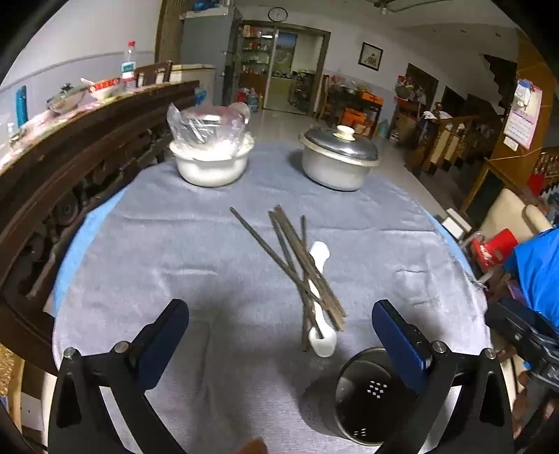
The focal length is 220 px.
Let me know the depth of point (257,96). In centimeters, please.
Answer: Its depth is about 352.2 centimeters.
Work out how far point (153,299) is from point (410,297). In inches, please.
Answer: Estimated: 15.3 inches.
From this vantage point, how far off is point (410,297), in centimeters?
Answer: Approximately 30.2 centimeters.
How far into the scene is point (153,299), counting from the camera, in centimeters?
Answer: Point (153,299) sits about 23.4 centimeters away.
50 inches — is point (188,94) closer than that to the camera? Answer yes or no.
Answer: yes
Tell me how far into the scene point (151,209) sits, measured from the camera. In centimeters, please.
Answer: 34.9 centimeters from the camera.
